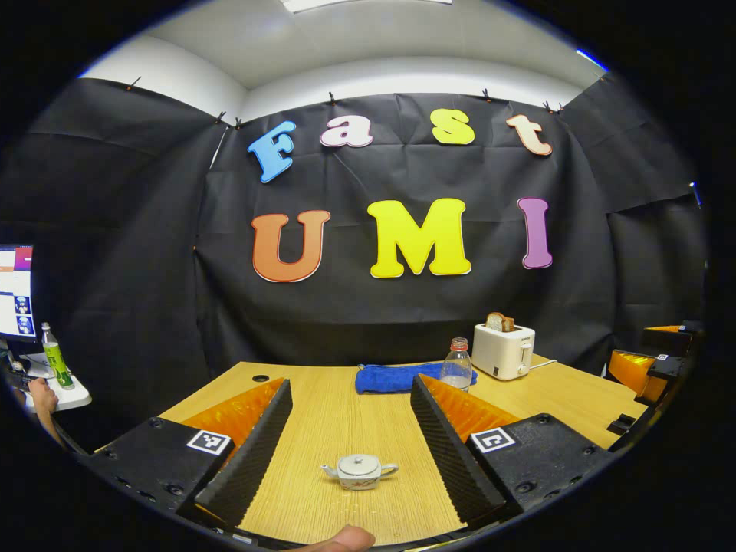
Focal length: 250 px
1. depth from camera for the blue cloth at (395, 378)
No need to be exact. Tell me briefly.
About 24 inches from the camera.
2. Looking at this photo, what's the depth of the white toaster at (503, 349)? No need to be exact. Tell me briefly.
21 inches or so.
3. Can you tell how far the wooden table at (325, 429) is from the camera? No need to be exact. Tell me briefly.
Roughly 15 inches from the viewpoint.
4. Is pixel (365, 101) nearer the camera than pixel (524, 226), or is it the reverse? Answer in a sentence.
That would be pixel (524, 226).
5. Does pixel (171, 413) lie beyond 5.2 inches of the camera?
yes
6. Which of these two is further from the camera: pixel (318, 389), pixel (504, 251)? Answer in a sentence.
I think pixel (504, 251).
